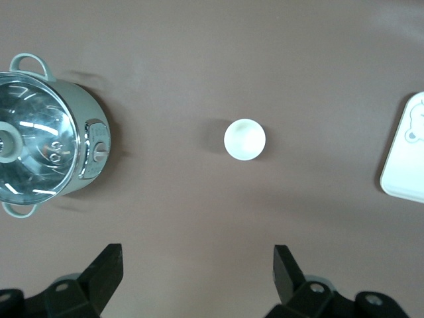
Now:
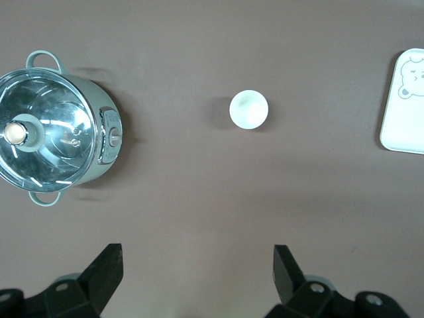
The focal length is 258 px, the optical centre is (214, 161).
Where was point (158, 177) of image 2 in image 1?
[143, 194]
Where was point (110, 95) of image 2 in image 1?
[101, 104]
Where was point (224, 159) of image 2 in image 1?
[215, 184]
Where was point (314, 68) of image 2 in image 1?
[319, 100]
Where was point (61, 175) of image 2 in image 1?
[40, 183]
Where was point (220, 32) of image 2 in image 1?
[225, 51]
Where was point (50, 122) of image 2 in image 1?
[33, 126]
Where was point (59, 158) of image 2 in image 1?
[41, 165]
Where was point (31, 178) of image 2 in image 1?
[7, 186]
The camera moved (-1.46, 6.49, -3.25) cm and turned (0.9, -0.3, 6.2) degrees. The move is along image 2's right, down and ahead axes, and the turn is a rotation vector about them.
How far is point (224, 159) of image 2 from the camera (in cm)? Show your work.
Same point in image 1: (215, 184)
Lens distortion: small
With the camera's turn undone = (215, 184) rotated by (-0.9, 0.3, -6.2) degrees = (219, 188)
Parallax in y = 188 - 159 = 29 px
Pixels from centre = 188 - 161 = 27 px
Depth = (focal length · move down - pixels from centre · move ahead) / parallax = (258 · 6.49 - 27 · (-3.25)) / 29 = (1674.42 - (-87.75)) / 29 = 1762.17 / 29 = 60.8 cm
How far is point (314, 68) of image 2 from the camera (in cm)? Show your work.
Same point in image 1: (319, 100)
Lens distortion: small
With the camera's turn undone = (319, 100) rotated by (-0.9, 0.3, -6.2) degrees = (313, 93)
Parallax in y = 93 - 68 = 25 px
Pixels from centre = 93 - 161 = -68 px
Depth = (focal length · move down - pixels from centre · move ahead) / parallax = (258 · 6.49 - (-68) · (-3.25)) / 25 = (1674.42 - 221) / 25 = 1453.42 / 25 = 58.1 cm
